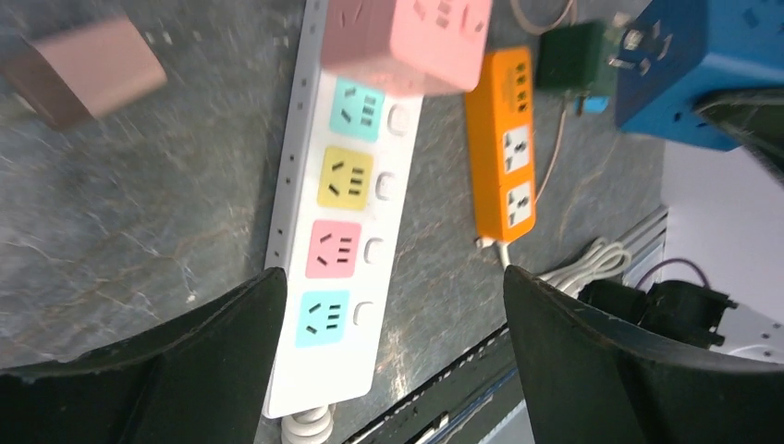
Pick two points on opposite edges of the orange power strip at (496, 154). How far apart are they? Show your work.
Actual span ≈ 5.6 cm
Edge pixels: (470, 155), (533, 154)
Span in pixels = sqrt((533 - 470)^2 + (155 - 154)^2) = 63 px
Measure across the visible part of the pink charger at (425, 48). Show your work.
Actual span ≈ 8.1 cm
Edge pixels: (323, 48), (483, 48)
Span in pixels = 483 - 323 = 160 px
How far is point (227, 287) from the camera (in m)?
0.229
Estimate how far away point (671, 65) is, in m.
0.165
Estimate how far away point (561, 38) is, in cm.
36.3
